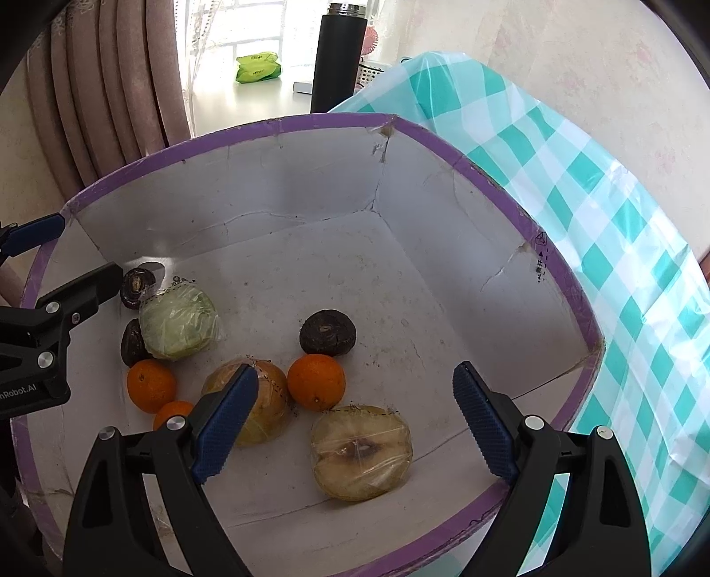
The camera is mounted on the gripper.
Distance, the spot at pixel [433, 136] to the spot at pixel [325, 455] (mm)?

243 mm

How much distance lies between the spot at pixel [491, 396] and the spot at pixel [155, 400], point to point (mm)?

200 mm

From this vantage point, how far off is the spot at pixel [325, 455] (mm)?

143 mm

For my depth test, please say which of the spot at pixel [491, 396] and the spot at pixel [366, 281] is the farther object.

The spot at pixel [366, 281]

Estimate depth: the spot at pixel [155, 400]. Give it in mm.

142 mm

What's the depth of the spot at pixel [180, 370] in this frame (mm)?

181 mm

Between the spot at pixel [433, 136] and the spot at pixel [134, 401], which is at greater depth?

The spot at pixel [433, 136]

